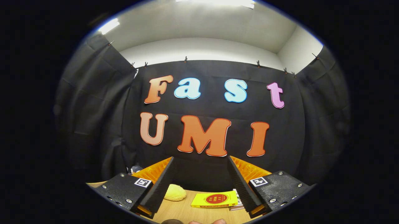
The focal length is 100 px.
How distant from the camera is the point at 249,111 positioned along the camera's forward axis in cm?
73.5

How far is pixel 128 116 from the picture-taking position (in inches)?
35.57

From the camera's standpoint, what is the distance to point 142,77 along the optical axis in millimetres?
1048

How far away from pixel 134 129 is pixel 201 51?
1439 mm

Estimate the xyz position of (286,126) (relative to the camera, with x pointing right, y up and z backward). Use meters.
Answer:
(0.709, -0.098, -0.647)

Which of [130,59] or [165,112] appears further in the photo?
[130,59]

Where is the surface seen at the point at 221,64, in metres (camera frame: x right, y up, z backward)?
(0.196, 0.602, -0.900)

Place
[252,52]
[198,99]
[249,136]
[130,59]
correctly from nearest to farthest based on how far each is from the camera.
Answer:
[249,136] → [198,99] → [252,52] → [130,59]

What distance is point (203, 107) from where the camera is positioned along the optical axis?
31.51 inches

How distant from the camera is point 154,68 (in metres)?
1.060

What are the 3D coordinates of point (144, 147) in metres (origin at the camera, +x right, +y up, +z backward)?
(-0.542, -0.335, -0.804)

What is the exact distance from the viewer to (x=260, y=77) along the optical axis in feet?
2.607

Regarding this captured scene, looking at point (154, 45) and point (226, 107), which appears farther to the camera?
point (154, 45)

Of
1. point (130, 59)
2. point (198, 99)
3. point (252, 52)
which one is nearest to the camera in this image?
point (198, 99)

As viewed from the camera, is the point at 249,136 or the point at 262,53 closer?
the point at 249,136

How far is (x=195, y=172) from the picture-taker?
668 mm

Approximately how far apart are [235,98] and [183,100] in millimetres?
440

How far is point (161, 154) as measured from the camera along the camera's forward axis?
0.751 m

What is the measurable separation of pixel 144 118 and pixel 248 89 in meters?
0.991

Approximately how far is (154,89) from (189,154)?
0.796m

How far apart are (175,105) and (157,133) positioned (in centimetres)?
31.8

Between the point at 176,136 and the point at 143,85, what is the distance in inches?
30.94

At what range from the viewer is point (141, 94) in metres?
0.971
